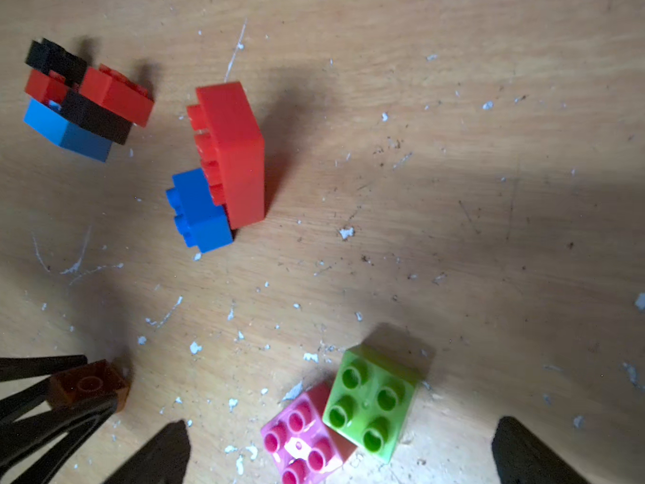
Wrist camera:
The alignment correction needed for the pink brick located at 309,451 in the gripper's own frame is 0.01 m to the left and 0.04 m down.
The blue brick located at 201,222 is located 0.11 m from the end effector's fingertips.
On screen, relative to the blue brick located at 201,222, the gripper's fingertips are lower.
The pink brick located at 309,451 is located 0.05 m from the end effector's fingertips.
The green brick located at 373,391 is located 0.04 m from the end effector's fingertips.
